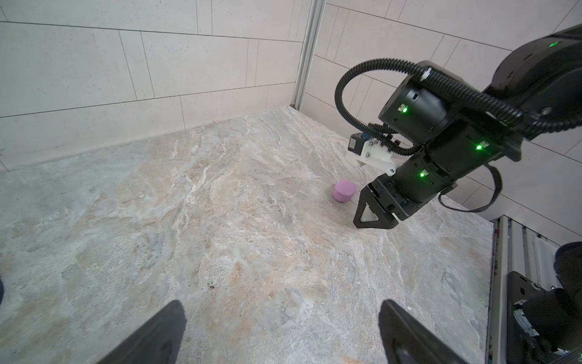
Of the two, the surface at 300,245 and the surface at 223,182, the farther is the surface at 223,182.
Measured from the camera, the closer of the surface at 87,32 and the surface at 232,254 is the surface at 232,254.
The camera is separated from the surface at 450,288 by 33.9 centimeters.
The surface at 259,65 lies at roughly 65.1 centimeters from the camera.
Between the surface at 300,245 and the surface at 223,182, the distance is 19.1 centimeters.
